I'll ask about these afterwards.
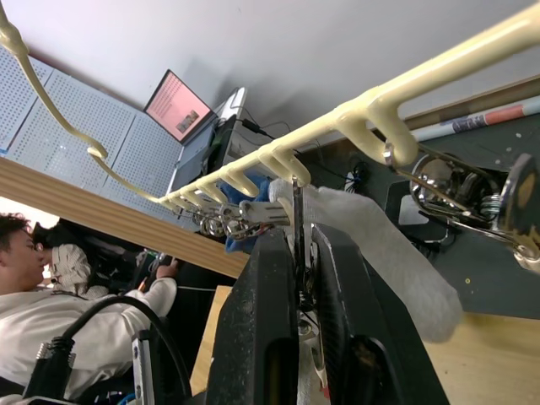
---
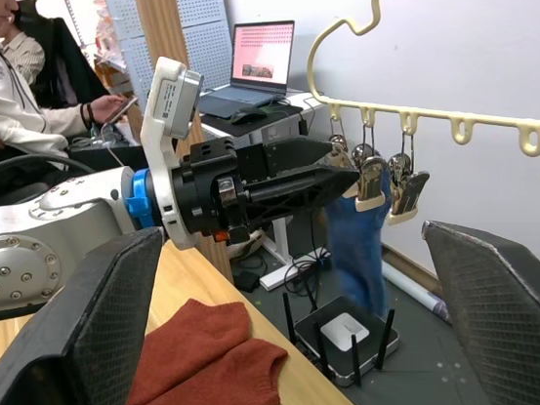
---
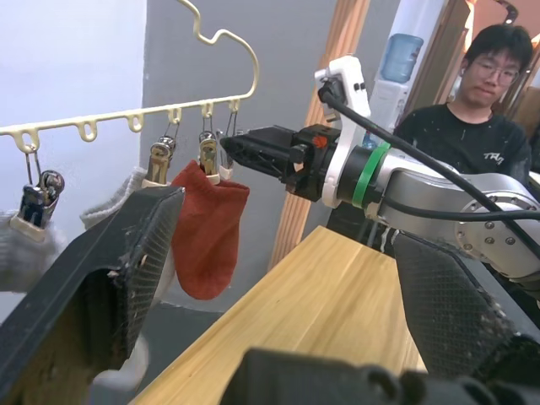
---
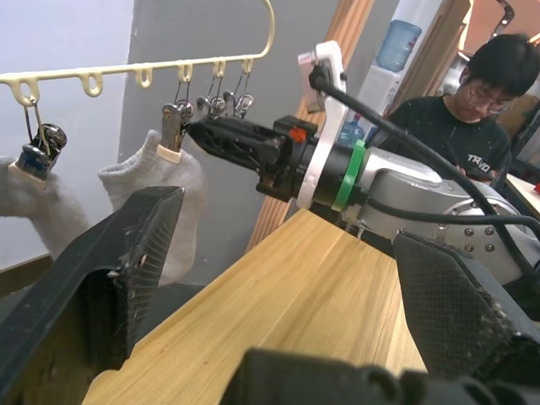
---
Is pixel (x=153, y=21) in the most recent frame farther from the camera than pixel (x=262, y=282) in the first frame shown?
yes
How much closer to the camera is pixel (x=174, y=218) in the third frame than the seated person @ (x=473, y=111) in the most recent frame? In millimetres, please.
827 mm
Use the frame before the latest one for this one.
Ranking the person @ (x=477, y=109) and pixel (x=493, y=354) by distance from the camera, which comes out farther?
the person @ (x=477, y=109)
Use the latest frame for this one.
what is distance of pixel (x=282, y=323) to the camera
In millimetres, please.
around 431 mm
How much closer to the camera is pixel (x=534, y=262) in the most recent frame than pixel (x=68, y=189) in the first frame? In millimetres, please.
248 mm
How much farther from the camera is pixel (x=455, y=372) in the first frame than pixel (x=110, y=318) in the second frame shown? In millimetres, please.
202 mm
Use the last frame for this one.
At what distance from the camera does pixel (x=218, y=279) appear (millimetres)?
around 483 mm
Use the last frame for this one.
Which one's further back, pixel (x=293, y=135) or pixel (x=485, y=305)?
pixel (x=293, y=135)
